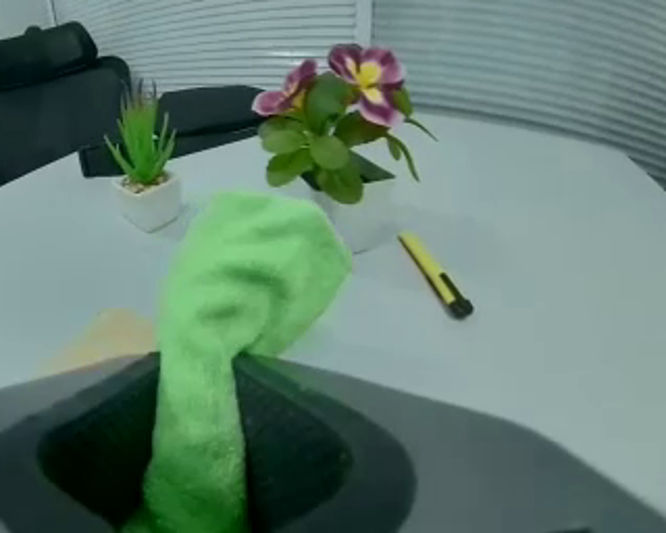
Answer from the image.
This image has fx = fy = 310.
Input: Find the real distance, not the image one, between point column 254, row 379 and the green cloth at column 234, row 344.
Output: about 0.6 inches
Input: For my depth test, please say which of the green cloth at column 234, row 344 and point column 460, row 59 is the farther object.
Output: point column 460, row 59
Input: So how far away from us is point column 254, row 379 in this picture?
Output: about 3.8 inches
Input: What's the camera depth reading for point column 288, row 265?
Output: about 4.8 inches
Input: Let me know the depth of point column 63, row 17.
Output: about 23.4 inches
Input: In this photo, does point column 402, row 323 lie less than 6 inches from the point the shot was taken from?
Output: no
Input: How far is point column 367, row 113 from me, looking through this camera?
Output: about 6.8 inches
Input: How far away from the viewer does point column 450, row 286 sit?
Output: about 9.2 inches
